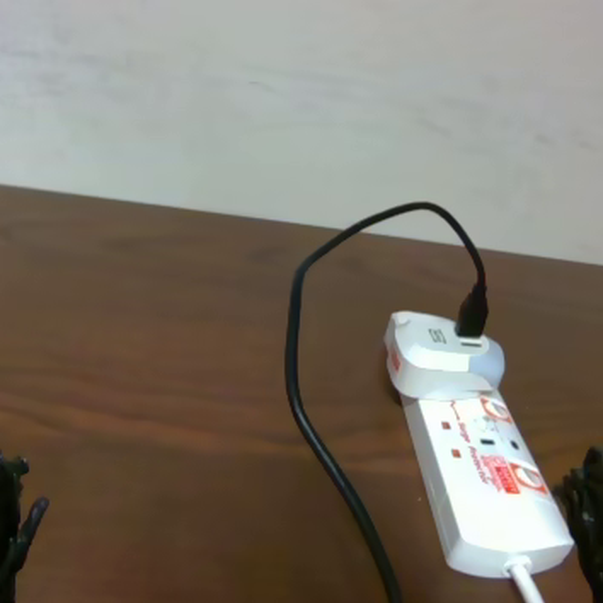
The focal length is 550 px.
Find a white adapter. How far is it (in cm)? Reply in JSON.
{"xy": [506, 539], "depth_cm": 26.1}
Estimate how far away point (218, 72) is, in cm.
54.2
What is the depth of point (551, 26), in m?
0.520
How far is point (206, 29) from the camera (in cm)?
52.2
